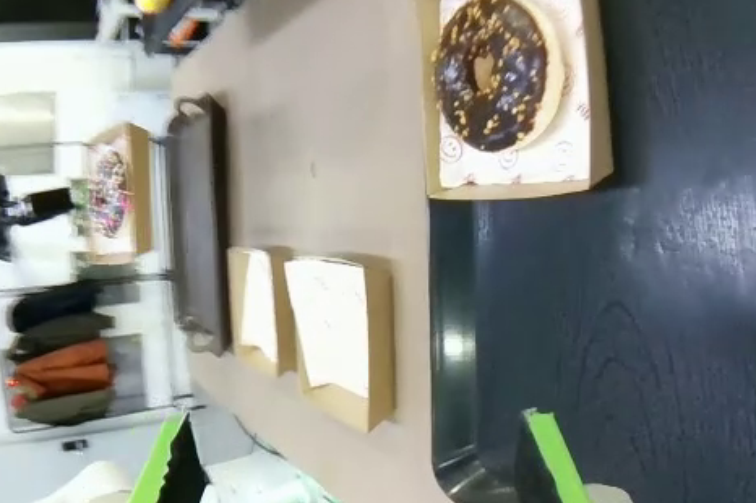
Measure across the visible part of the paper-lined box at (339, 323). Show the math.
Physical span: about 15.2 cm
Edges: (337, 260), (344, 422)
Span in the image = sqrt((344 - 337)^2 + (422 - 260)^2) = 162 px
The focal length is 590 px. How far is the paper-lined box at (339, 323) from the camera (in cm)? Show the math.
Distance = focal length * physical span / span in the image = 590 * 15.2 / 162 = 55.4 cm
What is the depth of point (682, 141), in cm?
24.9
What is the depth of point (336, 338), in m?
0.567
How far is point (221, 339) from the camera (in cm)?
83.3
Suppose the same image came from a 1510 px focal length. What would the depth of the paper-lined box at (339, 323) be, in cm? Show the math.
Distance = focal length * physical span / span in the image = 1510 * 15.2 / 162 = 141.7 cm
